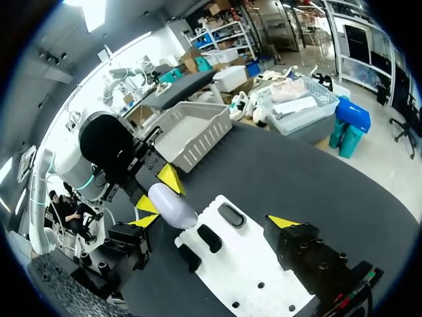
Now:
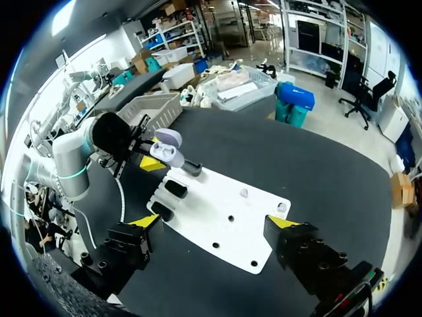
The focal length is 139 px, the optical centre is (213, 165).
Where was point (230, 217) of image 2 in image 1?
[260, 284]
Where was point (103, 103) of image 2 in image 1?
[150, 99]
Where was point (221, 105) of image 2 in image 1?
[276, 122]
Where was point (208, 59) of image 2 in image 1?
[259, 62]
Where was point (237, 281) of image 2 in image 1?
out of view
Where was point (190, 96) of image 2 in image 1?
[242, 103]
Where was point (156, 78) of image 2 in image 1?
[205, 79]
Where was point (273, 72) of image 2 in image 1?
[330, 84]
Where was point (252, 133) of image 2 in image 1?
[313, 177]
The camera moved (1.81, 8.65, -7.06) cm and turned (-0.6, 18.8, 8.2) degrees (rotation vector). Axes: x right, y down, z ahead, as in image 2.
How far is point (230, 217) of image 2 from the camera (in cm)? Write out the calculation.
In image 1: (260, 284)
Lens distortion: too large to triangulate
Depth by eye ≈ 25.2 cm
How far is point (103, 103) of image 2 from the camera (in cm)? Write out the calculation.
In image 1: (150, 99)
Lens distortion: too large to triangulate
Depth by eye ≈ 126.4 cm
